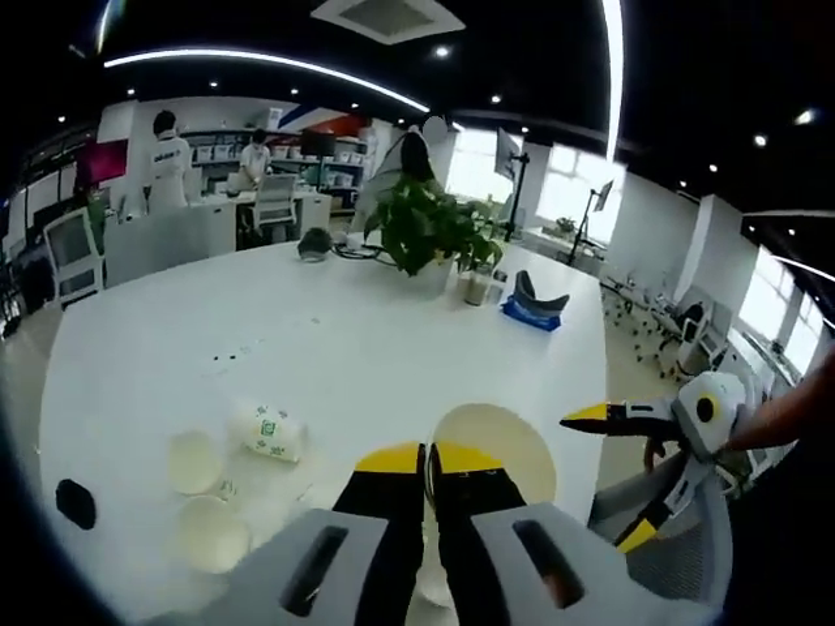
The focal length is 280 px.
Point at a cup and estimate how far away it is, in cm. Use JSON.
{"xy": [265, 429], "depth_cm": 24.1}
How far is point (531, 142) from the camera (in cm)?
473.5
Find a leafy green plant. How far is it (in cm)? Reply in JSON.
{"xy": [424, 227], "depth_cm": 64.8}
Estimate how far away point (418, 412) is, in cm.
39.1
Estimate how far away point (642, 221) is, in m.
3.75
